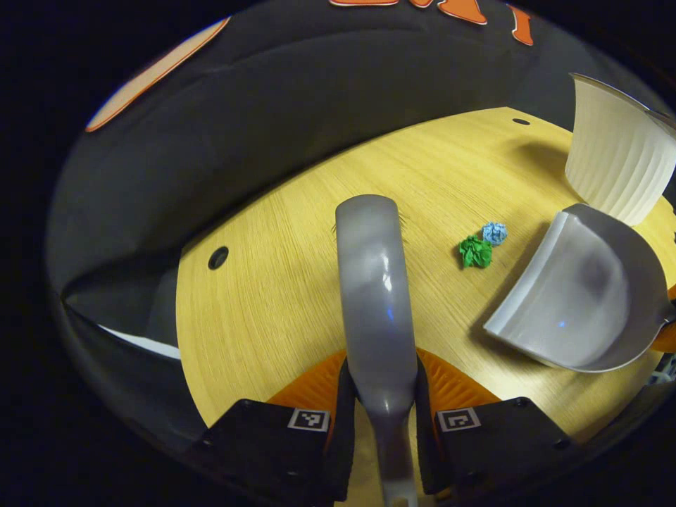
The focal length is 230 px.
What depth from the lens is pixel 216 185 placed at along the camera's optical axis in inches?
12.39

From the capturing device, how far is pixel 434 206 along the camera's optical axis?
0.264 metres

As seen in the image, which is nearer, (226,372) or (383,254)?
(383,254)

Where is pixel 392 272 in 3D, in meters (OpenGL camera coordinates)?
(0.026, -0.010, -0.104)

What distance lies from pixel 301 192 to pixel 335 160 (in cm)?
10.6

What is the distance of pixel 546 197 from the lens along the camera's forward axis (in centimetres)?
20.6

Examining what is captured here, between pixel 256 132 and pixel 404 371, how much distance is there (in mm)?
355

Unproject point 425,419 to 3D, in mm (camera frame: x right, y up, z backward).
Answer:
(30, -75, -61)

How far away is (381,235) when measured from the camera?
0.110m

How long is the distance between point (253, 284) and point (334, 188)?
0.204 metres

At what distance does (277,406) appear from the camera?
69 millimetres

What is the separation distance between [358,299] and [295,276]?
0.570ft

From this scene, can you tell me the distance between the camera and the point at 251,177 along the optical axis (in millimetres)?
346

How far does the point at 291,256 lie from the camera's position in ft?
0.944

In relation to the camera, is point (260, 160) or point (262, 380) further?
point (260, 160)

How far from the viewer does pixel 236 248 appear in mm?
341
